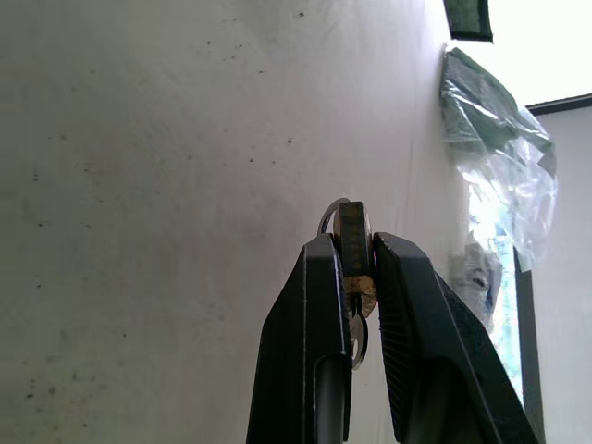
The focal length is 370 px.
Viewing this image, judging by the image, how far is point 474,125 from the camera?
0.457 m

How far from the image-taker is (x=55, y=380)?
72 millimetres

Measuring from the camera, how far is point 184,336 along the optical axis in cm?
9.9

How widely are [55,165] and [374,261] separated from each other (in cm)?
7.4

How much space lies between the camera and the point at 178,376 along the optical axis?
9.7cm

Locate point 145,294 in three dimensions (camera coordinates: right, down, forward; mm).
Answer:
(-36, 18, 90)

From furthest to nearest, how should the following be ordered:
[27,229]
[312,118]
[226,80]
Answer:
1. [312,118]
2. [226,80]
3. [27,229]

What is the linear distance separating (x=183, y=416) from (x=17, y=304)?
5.2 centimetres

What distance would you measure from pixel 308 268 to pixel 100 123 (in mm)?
58

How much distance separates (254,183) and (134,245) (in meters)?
0.055

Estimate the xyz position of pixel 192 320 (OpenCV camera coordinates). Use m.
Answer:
(-0.028, 0.028, 0.102)

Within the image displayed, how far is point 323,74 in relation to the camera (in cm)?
18.6

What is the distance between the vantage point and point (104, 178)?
0.084m

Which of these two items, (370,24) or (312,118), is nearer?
(312,118)

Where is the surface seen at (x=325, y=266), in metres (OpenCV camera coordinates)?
(0.007, 0.010, 0.078)

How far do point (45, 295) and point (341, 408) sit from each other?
0.199ft

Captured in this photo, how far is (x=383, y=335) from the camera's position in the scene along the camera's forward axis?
0.258ft

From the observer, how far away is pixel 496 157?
0.466 m

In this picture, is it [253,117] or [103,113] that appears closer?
[103,113]

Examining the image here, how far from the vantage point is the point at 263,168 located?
139 millimetres

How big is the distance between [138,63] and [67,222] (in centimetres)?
4.6

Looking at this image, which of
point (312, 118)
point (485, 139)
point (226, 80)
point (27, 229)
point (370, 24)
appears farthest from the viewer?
point (485, 139)

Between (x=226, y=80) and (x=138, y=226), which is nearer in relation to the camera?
(x=138, y=226)
